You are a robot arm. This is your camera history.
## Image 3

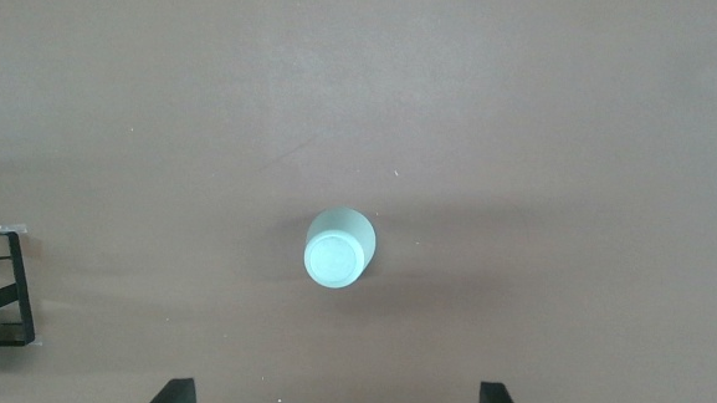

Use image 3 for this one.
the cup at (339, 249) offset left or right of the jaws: 0.7 inches left
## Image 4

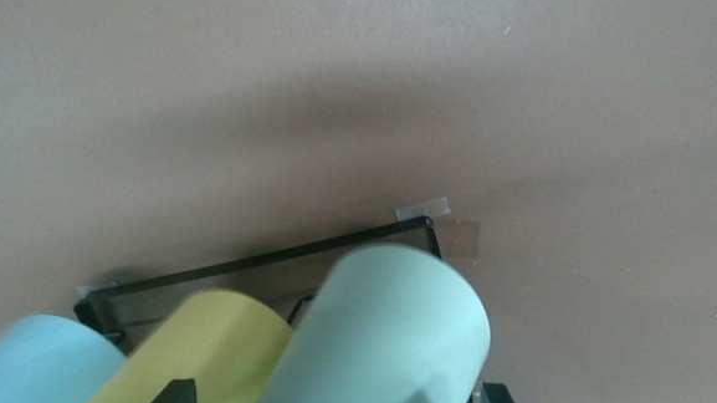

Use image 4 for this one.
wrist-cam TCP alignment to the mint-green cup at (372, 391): 0.4 inches right, 0.3 inches up
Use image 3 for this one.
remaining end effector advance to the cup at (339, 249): 11.0 inches
